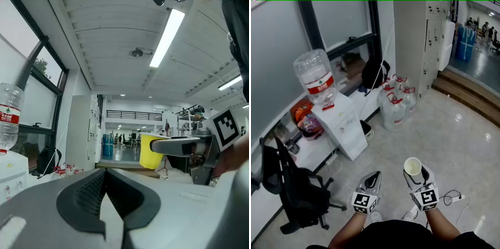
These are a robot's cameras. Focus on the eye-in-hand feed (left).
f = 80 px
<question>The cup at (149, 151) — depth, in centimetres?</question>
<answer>It's roughly 18.2 centimetres from the lens.</answer>
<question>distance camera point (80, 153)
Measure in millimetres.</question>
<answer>Close to 1246 millimetres.</answer>
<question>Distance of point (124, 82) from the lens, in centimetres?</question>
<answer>That's 267.0 centimetres.</answer>
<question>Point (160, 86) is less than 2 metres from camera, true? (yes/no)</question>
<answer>No.</answer>
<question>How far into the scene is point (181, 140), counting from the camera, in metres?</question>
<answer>0.140 metres.</answer>
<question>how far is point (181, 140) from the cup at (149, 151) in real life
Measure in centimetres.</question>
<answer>It comes to 7.0 centimetres.</answer>
